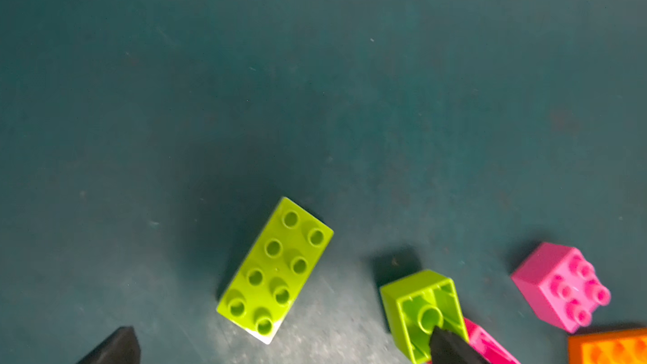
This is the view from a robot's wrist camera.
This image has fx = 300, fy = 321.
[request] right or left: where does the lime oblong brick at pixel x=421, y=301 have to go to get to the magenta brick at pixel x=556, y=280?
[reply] right
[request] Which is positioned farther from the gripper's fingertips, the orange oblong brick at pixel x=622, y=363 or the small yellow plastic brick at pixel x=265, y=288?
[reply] the orange oblong brick
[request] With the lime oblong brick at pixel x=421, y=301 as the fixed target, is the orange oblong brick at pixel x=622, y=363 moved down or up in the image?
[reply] up
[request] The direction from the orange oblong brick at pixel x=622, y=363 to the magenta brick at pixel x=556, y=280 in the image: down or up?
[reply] up
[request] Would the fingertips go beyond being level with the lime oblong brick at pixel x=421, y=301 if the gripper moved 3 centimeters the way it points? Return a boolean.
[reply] false
